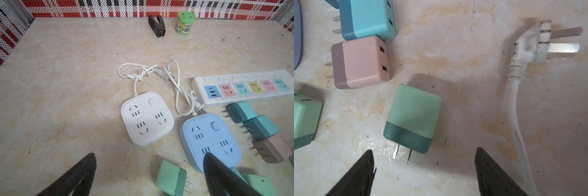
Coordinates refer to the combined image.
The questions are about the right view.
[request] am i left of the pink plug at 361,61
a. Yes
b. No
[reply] b
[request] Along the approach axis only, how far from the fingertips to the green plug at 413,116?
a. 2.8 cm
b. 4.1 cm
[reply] a
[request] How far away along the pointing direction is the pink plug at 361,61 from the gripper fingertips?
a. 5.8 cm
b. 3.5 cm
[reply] a
